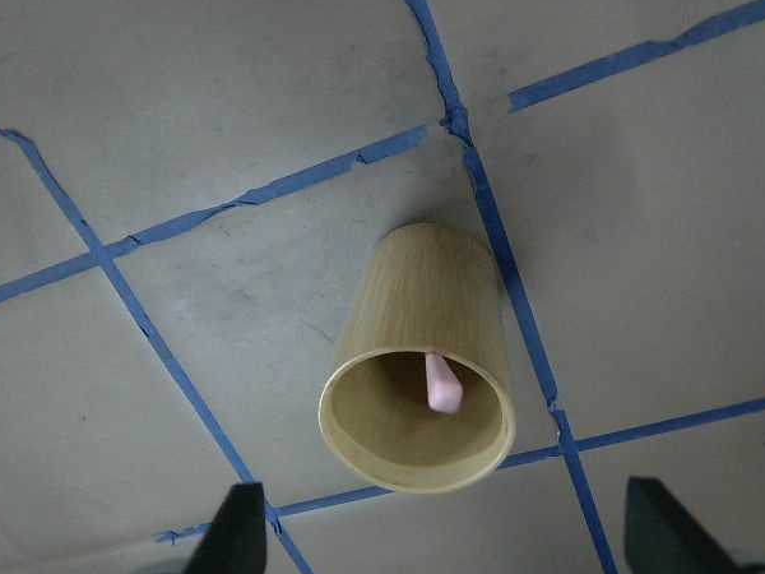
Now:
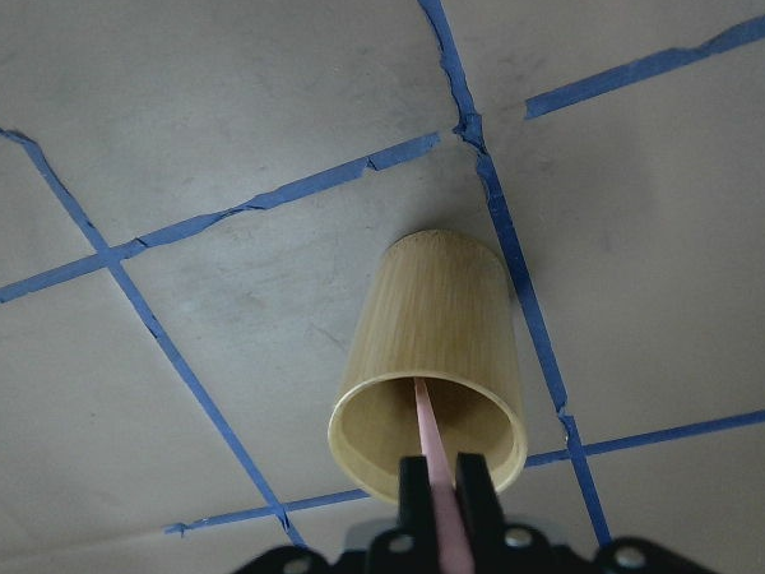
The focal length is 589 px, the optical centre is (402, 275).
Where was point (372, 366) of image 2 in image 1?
[361, 344]
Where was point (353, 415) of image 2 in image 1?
[343, 396]
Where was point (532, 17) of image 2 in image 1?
[513, 12]
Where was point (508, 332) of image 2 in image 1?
[495, 316]
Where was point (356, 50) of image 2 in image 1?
[345, 46]
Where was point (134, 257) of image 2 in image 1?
[127, 254]
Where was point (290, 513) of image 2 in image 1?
[282, 518]
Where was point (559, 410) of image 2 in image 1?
[549, 404]
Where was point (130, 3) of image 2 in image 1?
[126, 2]
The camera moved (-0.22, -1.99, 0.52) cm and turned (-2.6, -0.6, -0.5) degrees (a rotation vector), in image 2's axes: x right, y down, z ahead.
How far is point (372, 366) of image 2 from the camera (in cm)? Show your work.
In image 1: (361, 344)
Lens distortion: small
With the camera's turn undone = (361, 344) rotated by (2.6, 0.6, 0.5) degrees = (367, 317)
Shift in y = 317 − 366 = -49 px
Pixels from centre = 317 − 275 = 42 px
Depth = (focal length × move down − pixels from centre × move ahead) ÷ shift = (589 × (-1.99) − 42 × 0.52) ÷ (-49) = (-1172.11 − 21.84) ÷ (-49) = -1193.95 ÷ (-49) = 24.4 cm
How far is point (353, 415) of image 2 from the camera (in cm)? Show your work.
In image 1: (343, 396)
Lens distortion: small
With the camera's turn undone = (343, 396) rotated by (2.6, 0.6, 0.5) degrees = (349, 368)
Shift in y = 368 − 415 = -47 px
Pixels from centre = 368 − 275 = 93 px
Depth = (focal length × move down − pixels from centre × move ahead) ÷ shift = (589 × (-1.99) − 93 × 0.52) ÷ (-47) = (-1172.11 − 48.36) ÷ (-47) = -1220.47 ÷ (-47) = 26.0 cm
